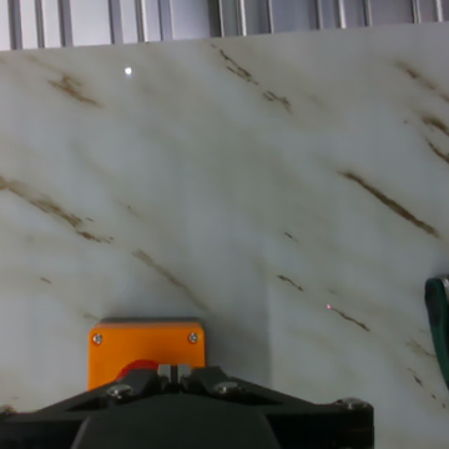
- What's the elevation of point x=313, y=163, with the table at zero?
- approx. 0.0 centimeters
